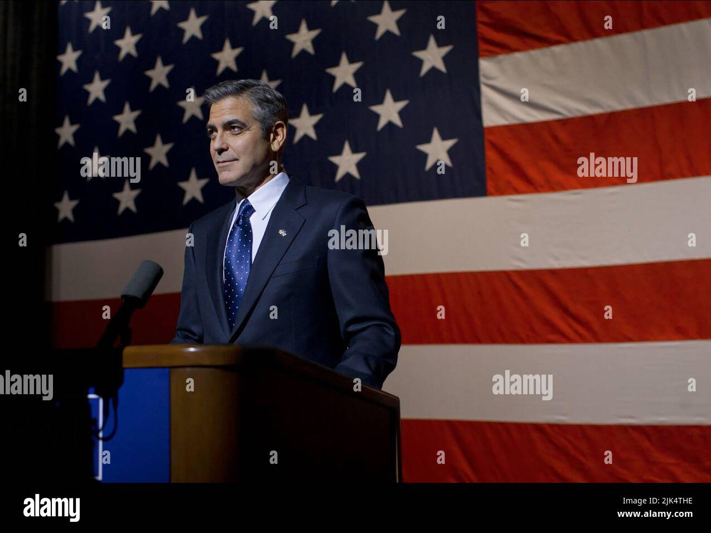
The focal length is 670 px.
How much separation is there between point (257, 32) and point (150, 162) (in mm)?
958

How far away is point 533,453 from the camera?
9.21 ft

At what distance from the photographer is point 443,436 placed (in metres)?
2.95

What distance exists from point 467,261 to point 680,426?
3.51 ft

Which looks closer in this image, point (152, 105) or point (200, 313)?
point (200, 313)

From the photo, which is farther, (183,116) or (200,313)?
(183,116)

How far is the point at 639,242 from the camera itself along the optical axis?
2.72 m

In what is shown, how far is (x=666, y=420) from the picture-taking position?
2603 mm

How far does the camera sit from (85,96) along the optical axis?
4.07m

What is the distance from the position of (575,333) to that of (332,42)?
1.84m

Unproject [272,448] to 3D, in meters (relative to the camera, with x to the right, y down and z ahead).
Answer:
(-0.10, 0.23, 0.85)

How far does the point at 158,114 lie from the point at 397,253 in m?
1.70

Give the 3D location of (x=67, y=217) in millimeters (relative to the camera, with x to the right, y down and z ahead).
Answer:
(-1737, -297, 4050)

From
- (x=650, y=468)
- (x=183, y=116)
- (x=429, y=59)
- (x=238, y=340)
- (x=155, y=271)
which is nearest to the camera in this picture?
(x=155, y=271)

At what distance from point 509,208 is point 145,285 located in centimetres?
208

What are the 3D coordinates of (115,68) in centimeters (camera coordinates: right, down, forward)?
(-144, -118, 402)

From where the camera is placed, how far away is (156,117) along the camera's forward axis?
12.6ft

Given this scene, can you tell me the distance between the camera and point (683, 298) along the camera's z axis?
2642 mm

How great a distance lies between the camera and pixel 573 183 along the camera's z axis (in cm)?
284

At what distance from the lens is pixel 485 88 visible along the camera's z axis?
3041 mm

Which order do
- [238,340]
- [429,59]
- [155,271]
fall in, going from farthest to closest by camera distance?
[429,59], [238,340], [155,271]

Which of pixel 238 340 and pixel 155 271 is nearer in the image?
pixel 155 271

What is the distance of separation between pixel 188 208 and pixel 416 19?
1.54m
